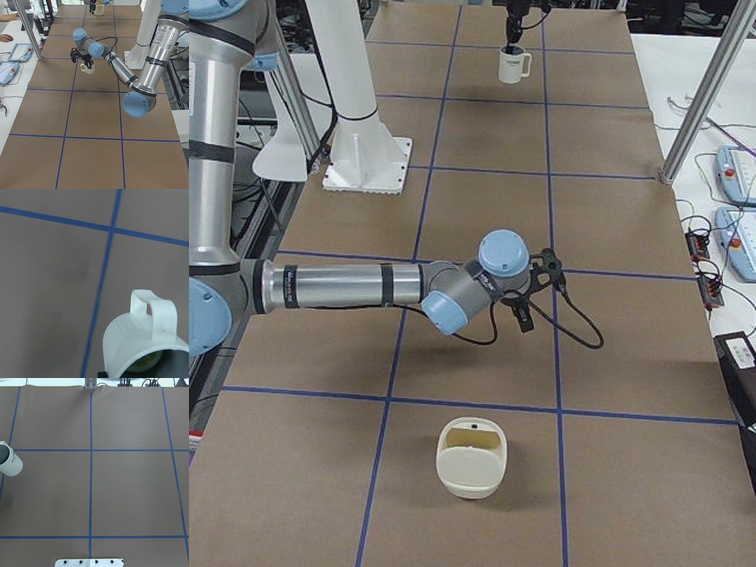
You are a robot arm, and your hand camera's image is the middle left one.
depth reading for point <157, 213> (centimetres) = 34.2
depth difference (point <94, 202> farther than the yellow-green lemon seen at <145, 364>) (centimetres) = 12.9
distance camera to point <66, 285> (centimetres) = 34.4
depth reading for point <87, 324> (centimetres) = 36.0
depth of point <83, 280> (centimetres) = 34.6
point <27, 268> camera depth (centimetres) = 33.1
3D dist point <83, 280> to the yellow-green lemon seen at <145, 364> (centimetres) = 19.1
